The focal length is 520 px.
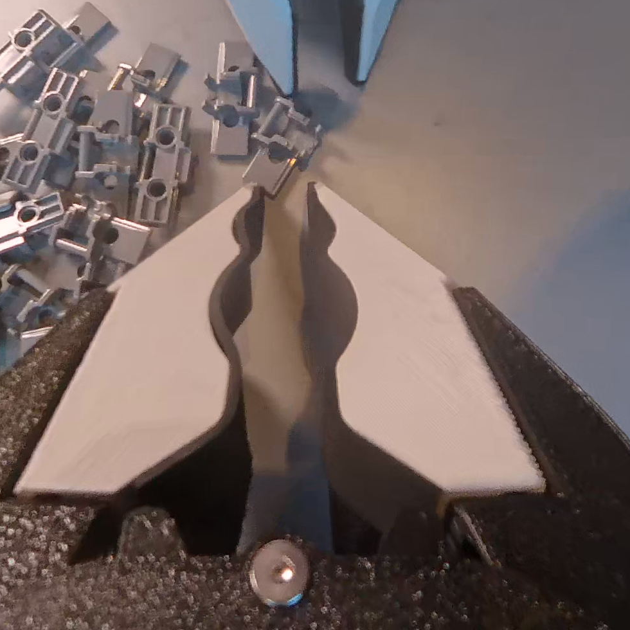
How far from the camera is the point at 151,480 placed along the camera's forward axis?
6.7 cm

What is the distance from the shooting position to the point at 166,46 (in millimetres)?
155

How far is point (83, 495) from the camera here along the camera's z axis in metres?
0.066

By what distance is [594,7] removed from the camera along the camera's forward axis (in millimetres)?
153

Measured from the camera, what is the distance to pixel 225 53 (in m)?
0.153

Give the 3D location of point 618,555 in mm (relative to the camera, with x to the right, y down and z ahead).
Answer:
(33, 25, 63)

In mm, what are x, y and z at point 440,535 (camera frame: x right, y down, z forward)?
(14, 24, 64)

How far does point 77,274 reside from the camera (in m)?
0.149

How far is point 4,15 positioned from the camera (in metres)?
0.156

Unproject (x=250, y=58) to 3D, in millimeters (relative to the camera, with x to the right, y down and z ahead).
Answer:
(-21, -83, 153)

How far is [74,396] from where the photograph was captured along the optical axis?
76mm

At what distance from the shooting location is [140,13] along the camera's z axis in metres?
0.156
